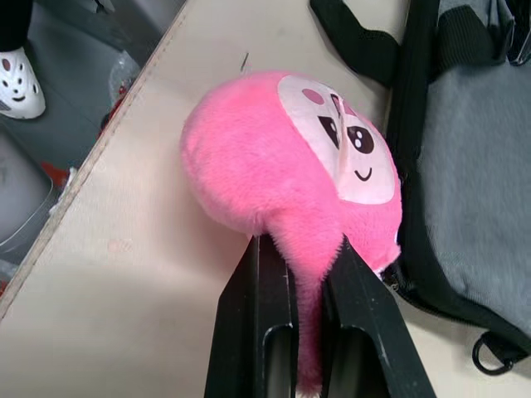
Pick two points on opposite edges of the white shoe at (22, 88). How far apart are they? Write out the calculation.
Actual size ~ 12.6 cm
Endpoints: (22, 48), (22, 118)
Apparent size = 118 - 48 = 70 px
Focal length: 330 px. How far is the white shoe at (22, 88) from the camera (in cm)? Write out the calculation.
Depth = focal length * actual size / apparent size = 330 * 12.6 / 70 = 59.4 cm
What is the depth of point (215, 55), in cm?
12.9
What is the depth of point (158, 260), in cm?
10.0
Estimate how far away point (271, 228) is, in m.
0.07
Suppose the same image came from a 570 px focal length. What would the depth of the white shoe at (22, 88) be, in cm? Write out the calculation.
Depth = focal length * actual size / apparent size = 570 * 12.6 / 70 = 102.6 cm
